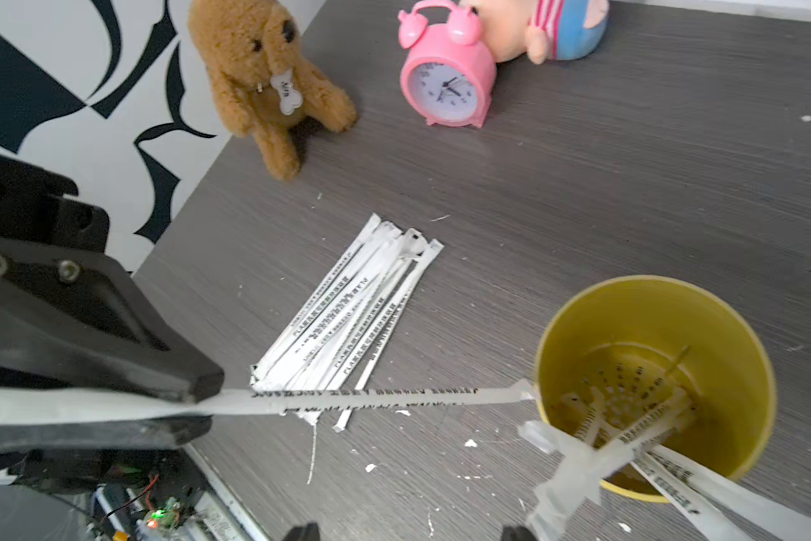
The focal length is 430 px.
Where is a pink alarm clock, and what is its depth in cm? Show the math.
Pixel: (449, 72)
Edges: (404, 65), (494, 61)
Span in pixels = √((494 - 404)² + (65 - 61)²) = 90 px
Actual span ≈ 9.9 cm
Distance = focal length × actual span / span in pixels = 430 × 9.9 / 90 = 47.3 cm
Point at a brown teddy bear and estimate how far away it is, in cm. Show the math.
Pixel: (267, 83)
Edges: (213, 98), (299, 38)
Span in pixels = √((299 - 213)² + (98 - 38)²) = 105 px
Actual span ≈ 11.8 cm
Distance = focal length × actual span / span in pixels = 430 × 11.8 / 105 = 48.3 cm
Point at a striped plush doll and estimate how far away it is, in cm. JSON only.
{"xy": [542, 17], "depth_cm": 46.2}
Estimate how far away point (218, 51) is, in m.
0.469
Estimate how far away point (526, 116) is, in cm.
51.1
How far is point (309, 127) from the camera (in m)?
0.650
